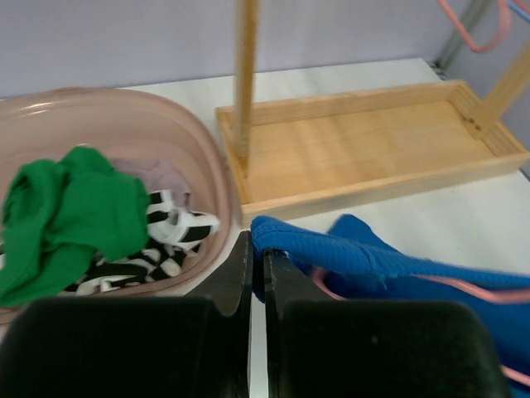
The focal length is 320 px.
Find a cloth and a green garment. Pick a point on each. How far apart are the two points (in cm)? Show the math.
Cloth: pixel (161, 260), depth ≈ 43.2 cm
Green garment: pixel (72, 207), depth ≈ 35.1 cm
Gap across the image ≈ 10.2 cm
Depth gap = 43.2 - 35.1 = 8.1 cm
Total distance = sqrt(gap across the image^2 + depth gap^2) = sqrt(10.2^2 + 8.1^2) = 13.0 cm
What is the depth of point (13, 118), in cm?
50.3
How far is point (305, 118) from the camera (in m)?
0.672
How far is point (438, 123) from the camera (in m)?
0.721
